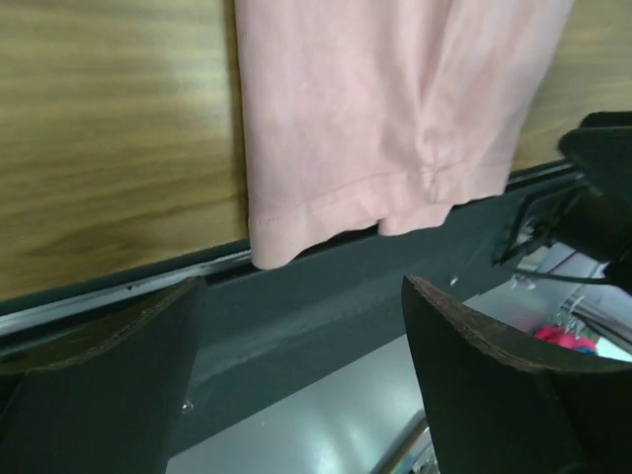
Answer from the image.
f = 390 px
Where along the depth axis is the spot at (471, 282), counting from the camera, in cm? around 37.8 centimeters
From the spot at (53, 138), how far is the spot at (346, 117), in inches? around 4.5 inches
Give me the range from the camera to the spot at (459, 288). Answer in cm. around 36.7 centimeters
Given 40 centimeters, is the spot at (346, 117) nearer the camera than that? yes
